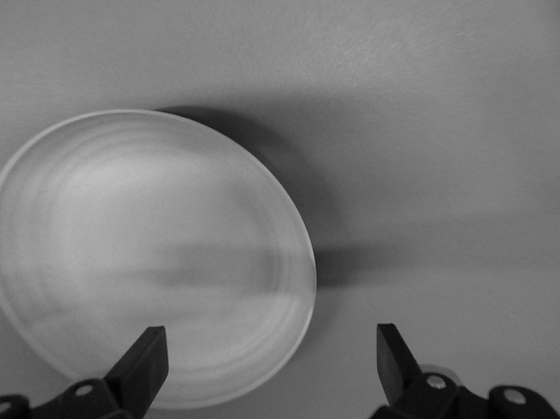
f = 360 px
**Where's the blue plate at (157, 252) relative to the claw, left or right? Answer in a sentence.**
The answer is left.

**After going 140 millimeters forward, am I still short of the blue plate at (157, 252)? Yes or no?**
no

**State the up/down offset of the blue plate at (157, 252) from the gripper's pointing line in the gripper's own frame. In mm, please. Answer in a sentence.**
That's 17 millimeters up, gripper frame.

